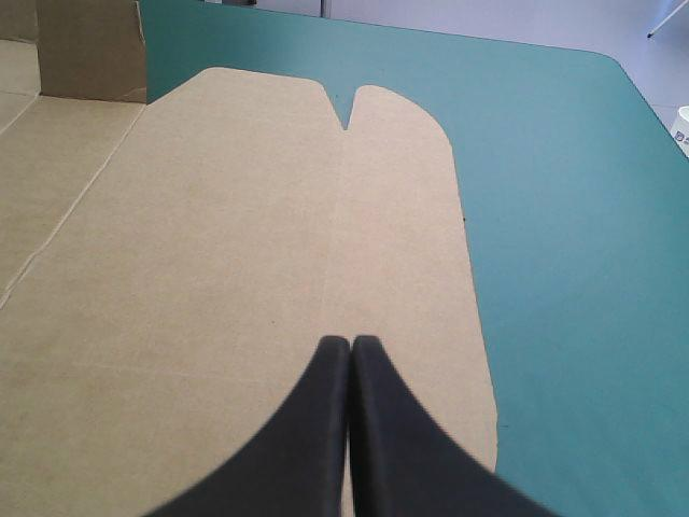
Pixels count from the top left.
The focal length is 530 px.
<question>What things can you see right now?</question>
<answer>I can see a piece of brown cardboard with flaps, a teal-green surface, dark gripper fingers, and part of a white object at the right edge.</answer>
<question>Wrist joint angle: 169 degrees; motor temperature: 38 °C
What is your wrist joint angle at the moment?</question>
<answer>My wrist joint angle is 169 degrees.</answer>
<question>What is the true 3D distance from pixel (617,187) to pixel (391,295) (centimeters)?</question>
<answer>Around 26.8 cm</answer>
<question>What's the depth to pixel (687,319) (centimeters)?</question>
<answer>Around 37.2 cm</answer>
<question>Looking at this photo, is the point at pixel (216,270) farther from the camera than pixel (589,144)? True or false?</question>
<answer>False</answer>
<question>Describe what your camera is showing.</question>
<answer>The dark gripper points out over a flat piece of brown cardboard with a V-shaped notch in its far edge, lying on a teal-green surface with a pale area beyond it.</answer>
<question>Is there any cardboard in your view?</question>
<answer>Yes, there is cardboard in view.</answer>
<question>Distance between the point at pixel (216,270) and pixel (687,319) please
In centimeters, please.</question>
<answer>Around 32.3 cm</answer>
